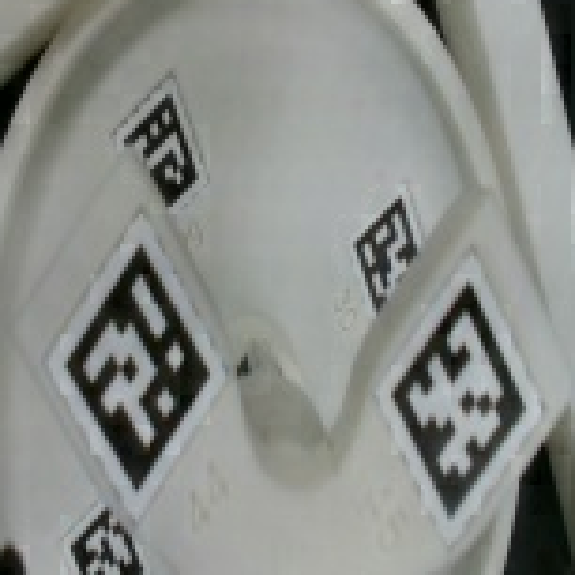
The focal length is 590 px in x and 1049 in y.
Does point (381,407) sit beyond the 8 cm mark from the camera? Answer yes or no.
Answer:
Yes.
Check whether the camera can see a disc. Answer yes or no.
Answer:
Yes.
